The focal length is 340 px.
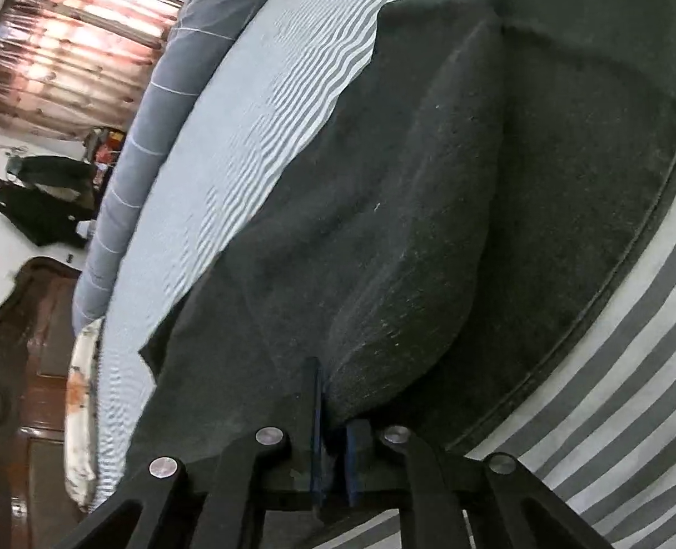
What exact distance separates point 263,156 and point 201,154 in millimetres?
274

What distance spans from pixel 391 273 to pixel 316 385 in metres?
0.043

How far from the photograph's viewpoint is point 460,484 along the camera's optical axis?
2.45 inches

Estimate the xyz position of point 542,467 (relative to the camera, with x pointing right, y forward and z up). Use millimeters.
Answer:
(67, 82, -61)

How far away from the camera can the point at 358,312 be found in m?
0.118

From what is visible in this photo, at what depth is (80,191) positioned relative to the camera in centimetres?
190.6

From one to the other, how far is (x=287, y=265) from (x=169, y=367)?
146mm

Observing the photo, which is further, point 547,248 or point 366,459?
point 547,248

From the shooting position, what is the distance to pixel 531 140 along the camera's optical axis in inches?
4.30

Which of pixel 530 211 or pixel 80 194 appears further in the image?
pixel 80 194

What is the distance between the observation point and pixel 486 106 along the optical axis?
0.365 ft

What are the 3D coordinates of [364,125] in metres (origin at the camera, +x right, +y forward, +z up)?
(0.015, 0.177, 0.082)

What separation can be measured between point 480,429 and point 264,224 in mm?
173

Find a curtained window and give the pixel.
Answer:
[66,48]

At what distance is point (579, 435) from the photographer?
7.7 centimetres

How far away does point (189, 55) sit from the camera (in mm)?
743

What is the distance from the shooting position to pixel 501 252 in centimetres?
11.1

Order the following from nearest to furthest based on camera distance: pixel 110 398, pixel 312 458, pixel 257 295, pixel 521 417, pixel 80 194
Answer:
pixel 312 458 < pixel 521 417 < pixel 257 295 < pixel 110 398 < pixel 80 194

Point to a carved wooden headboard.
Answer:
(10, 375)
